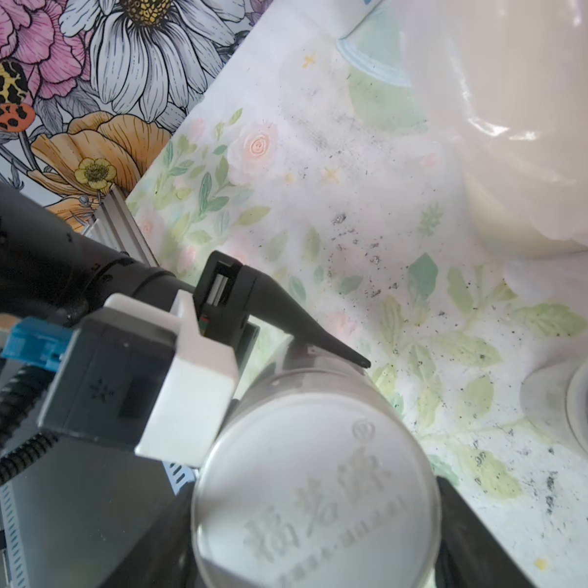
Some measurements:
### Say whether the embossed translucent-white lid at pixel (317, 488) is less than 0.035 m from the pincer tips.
yes

